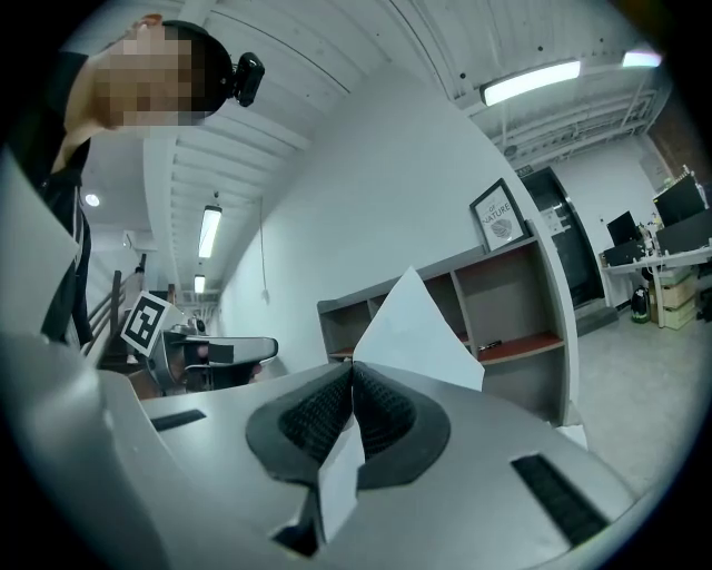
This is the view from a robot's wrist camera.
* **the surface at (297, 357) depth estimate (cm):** 117.7
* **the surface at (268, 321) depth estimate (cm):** 152.5
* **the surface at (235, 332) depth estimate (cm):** 250.3
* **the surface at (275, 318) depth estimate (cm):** 142.0
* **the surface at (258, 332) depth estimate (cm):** 171.7
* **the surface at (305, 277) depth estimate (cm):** 112.3
